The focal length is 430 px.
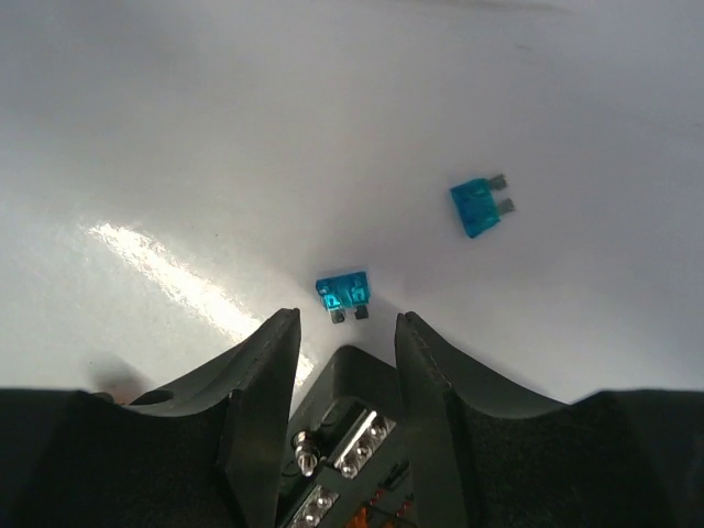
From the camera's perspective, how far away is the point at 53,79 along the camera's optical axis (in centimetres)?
13.9

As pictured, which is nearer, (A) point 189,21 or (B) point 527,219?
(A) point 189,21

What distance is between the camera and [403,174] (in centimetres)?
14.8

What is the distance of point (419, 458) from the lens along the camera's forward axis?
101 mm

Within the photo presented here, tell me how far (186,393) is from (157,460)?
2.7 centimetres

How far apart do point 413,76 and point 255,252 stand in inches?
3.19

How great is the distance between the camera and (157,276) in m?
0.163

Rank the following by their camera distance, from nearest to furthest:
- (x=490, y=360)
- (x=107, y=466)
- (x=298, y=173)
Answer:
(x=107, y=466)
(x=298, y=173)
(x=490, y=360)

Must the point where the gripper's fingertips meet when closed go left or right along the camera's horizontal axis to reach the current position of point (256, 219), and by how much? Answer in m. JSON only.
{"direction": "left", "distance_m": 0.030}

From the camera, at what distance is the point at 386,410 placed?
0.148 m

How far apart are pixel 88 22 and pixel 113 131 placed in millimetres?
32

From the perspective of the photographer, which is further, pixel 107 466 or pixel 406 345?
pixel 406 345

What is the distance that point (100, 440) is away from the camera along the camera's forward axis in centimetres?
3.9

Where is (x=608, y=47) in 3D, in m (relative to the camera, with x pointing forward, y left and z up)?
(0.134, -0.079, 0.069)

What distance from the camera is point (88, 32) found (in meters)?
0.134

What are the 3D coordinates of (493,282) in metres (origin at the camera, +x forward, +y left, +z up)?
(0.162, -0.052, -0.006)

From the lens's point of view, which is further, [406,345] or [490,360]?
[490,360]

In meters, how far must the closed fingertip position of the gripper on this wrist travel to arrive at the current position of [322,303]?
0.018

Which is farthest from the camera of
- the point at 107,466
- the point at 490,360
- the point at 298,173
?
the point at 490,360

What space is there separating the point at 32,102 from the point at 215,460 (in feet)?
0.474

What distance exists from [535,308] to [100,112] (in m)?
0.170

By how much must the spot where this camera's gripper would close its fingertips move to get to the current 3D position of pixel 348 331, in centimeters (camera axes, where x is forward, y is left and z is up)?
(2.1, -0.3, -0.7)

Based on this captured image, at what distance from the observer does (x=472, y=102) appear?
140 mm

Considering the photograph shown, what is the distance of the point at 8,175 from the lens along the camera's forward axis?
0.150 metres

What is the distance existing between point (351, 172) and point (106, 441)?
0.397 ft

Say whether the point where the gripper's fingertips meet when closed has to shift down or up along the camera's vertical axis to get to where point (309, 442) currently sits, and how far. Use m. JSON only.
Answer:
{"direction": "down", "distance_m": 0.050}

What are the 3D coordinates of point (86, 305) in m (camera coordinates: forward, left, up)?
(0.167, 0.105, -0.015)
